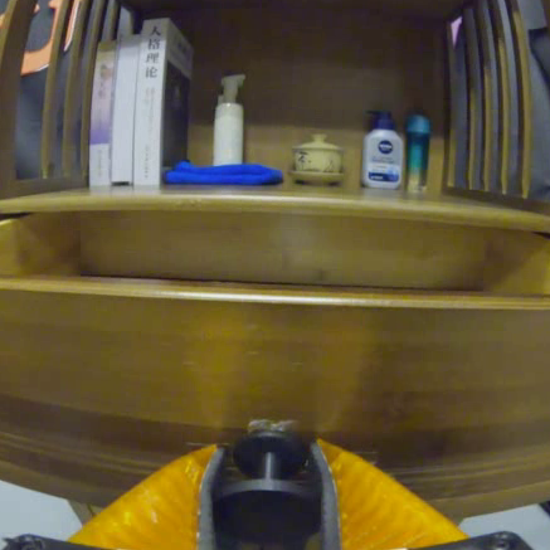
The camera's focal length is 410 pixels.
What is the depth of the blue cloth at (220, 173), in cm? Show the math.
True span ≈ 14.8 cm
Edges: (168, 173), (281, 173)
Span in pixels = 281 - 168 = 113 px
Distance from the camera = focal length · true span / span in pixels = 410 · 14.8 / 113 = 53.7 cm
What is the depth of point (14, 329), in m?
0.13
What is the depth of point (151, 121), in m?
0.46
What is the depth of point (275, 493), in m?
0.10
